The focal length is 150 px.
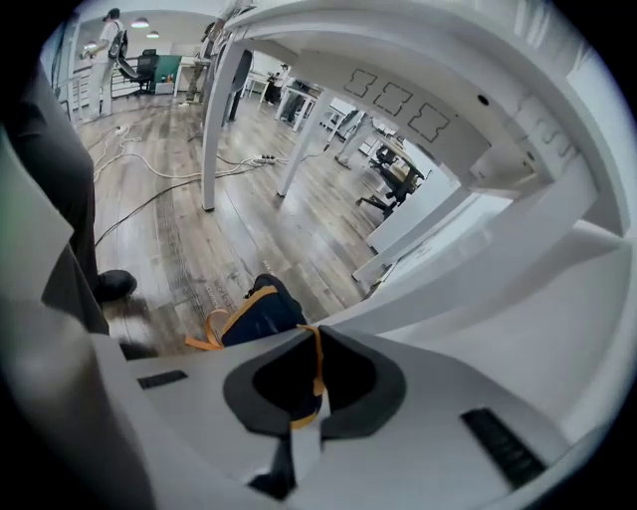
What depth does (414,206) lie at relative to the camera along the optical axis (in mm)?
838

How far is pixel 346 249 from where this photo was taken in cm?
95.5

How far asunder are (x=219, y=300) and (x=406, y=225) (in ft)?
3.603

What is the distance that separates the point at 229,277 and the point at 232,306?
11.5 centimetres

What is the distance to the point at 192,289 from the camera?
436 millimetres

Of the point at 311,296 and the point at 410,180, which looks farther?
the point at 410,180

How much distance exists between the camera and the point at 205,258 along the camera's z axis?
51.8 centimetres

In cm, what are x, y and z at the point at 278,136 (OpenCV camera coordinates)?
(-56.0, -162.4, 176.9)

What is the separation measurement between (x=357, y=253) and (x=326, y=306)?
0.465 meters

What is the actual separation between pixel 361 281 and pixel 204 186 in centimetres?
93.6

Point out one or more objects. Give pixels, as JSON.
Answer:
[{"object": "backpack", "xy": [255, 314]}]

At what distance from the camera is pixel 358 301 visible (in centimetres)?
75.2

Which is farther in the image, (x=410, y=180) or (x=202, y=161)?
(x=410, y=180)

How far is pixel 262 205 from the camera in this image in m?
0.834

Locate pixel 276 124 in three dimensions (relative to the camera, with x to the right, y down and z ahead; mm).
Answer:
(-788, -2423, 2266)

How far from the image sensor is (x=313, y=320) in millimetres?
588

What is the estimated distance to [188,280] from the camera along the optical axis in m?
0.443

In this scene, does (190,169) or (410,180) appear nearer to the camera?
(190,169)
